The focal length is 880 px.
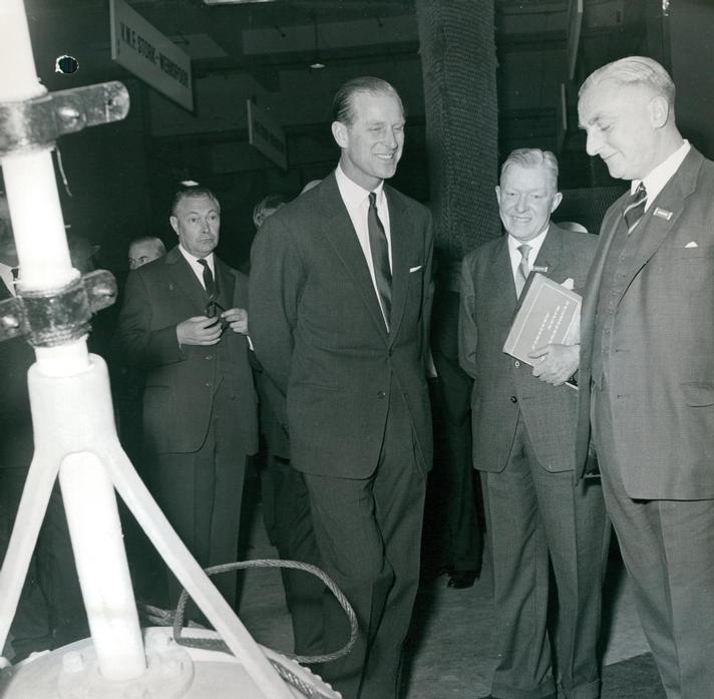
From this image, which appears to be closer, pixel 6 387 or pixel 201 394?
pixel 6 387

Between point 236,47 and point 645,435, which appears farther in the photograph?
point 236,47

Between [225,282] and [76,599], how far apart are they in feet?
4.64

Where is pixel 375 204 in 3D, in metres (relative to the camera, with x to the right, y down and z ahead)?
(0.06, -0.47, 2.83)

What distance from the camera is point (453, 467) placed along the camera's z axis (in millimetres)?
3984

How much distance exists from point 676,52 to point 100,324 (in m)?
3.22

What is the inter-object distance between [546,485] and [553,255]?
738mm

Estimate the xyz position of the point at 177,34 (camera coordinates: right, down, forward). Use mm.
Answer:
(-2478, -4359, 12188)

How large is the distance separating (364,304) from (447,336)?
3.61 feet

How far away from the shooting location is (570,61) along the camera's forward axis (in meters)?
5.10

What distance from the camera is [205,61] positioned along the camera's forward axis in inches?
503

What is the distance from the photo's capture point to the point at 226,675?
3.31ft

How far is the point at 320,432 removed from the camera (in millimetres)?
2725

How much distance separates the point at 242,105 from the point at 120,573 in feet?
48.0

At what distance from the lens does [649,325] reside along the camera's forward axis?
2211 millimetres

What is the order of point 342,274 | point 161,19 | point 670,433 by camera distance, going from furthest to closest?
point 161,19 > point 342,274 > point 670,433

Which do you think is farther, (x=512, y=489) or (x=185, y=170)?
(x=185, y=170)

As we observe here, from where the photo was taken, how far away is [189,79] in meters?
5.76

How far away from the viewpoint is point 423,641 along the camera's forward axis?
3406 millimetres

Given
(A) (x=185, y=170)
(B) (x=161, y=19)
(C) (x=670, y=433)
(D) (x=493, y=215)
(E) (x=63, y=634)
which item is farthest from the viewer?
(A) (x=185, y=170)

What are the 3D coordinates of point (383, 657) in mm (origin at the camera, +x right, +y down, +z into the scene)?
(85, 987, 2822)

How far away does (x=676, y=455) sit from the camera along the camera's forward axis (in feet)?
7.30

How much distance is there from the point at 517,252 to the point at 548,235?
0.11m
